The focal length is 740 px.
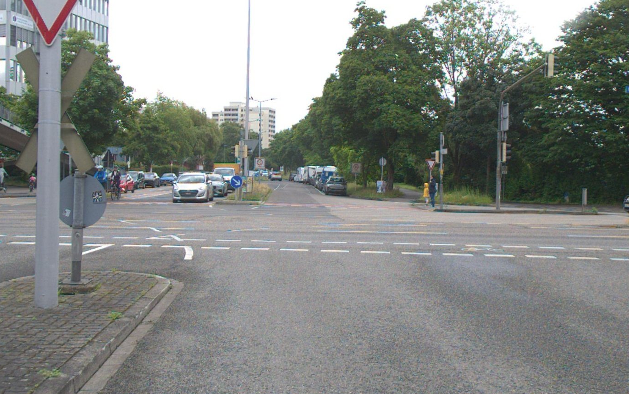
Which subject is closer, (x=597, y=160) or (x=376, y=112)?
(x=597, y=160)

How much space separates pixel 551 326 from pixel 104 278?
214 inches

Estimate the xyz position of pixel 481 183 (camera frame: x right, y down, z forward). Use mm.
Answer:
(12685, -950, 56300)

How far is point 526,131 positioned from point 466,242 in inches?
1562

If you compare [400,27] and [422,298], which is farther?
[400,27]

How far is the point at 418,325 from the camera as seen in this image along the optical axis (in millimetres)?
7136

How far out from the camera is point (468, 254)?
12.6m

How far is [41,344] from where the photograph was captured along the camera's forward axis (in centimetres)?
593

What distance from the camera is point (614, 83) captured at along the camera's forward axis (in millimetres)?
43228

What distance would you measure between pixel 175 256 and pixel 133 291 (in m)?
3.40

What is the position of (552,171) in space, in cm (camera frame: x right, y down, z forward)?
(1751, -180, 5466)

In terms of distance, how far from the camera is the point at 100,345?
6009 mm

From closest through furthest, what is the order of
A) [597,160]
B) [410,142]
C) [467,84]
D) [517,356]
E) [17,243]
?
[517,356] → [17,243] → [597,160] → [467,84] → [410,142]

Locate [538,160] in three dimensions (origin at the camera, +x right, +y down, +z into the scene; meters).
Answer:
(15.19, -2.33, 50.33)

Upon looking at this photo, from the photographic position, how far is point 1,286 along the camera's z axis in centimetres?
907

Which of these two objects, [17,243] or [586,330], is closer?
[586,330]

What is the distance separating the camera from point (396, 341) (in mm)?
6497

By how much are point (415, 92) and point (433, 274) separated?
1891 inches

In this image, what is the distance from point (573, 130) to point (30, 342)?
164ft

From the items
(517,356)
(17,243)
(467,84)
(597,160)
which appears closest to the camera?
(517,356)

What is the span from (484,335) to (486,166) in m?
51.0

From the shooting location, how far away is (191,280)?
9.64 metres

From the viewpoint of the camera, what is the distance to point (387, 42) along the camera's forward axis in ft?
190
